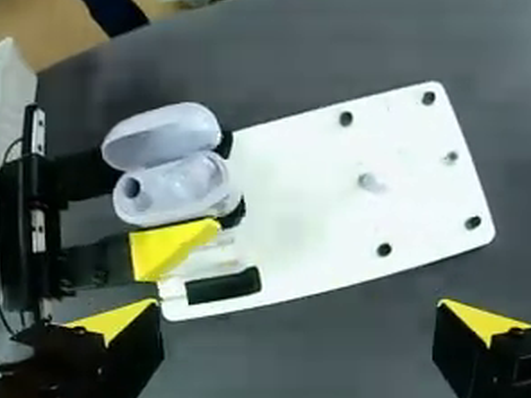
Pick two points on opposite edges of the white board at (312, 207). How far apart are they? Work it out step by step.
True span ≈ 15.8 cm
Edges: (289, 116), (333, 288)
Apparent span = √((333 - 289)² + (288 - 116)²) = 178 px
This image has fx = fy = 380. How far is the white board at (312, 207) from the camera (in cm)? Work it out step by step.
Distance = focal length × true span / apparent span = 380 × 15.8 / 178 = 33.7 cm
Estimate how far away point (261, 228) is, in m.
0.320
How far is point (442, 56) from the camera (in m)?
0.361
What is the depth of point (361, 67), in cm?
36.5
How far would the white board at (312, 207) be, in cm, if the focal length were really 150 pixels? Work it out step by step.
Distance = focal length × true span / apparent span = 150 × 15.8 / 178 = 13.3 cm
